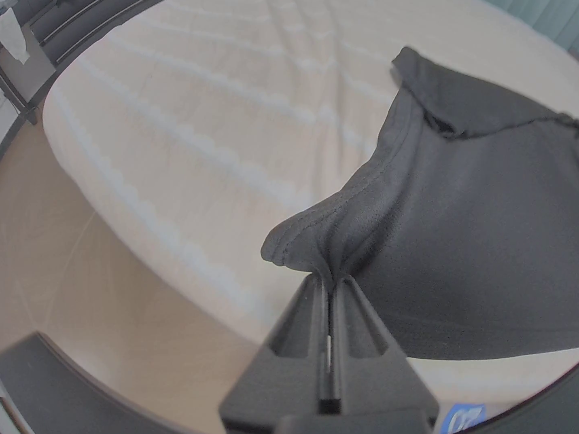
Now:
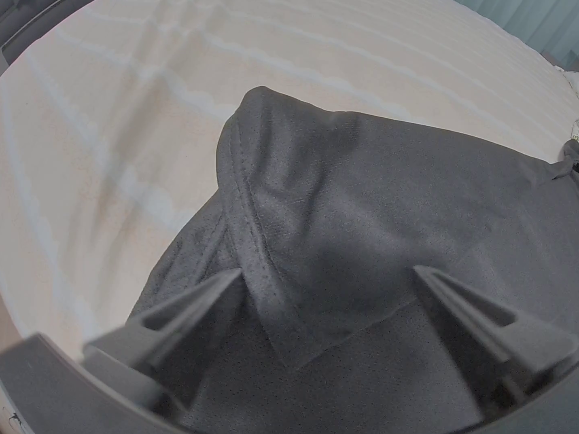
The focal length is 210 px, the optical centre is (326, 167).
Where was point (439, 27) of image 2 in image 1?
[485, 35]
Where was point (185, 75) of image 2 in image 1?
[345, 69]
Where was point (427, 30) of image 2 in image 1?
[478, 39]
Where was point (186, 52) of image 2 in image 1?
[334, 52]
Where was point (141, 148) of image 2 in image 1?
[345, 115]
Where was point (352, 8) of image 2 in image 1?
[423, 21]
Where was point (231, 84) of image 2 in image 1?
[381, 80]
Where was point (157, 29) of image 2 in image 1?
[286, 29]
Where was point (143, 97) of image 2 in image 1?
[325, 81]
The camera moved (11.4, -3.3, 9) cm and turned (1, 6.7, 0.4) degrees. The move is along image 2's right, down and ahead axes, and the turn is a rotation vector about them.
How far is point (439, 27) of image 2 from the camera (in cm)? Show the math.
Same point in image 1: (485, 35)
Lens distortion: too large to triangulate
Estimated depth: about 36.5 cm
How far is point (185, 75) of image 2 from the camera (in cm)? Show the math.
Same point in image 1: (345, 69)
Lens distortion: too large to triangulate
Estimated depth: about 15.0 cm
